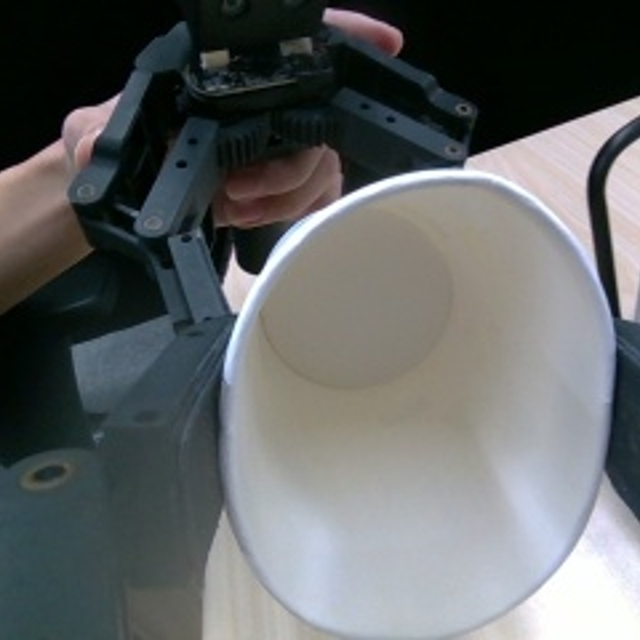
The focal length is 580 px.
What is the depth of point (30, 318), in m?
0.387
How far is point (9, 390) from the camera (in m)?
0.407
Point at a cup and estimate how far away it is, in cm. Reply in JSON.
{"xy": [420, 366], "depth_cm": 16.4}
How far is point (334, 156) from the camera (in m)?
0.236
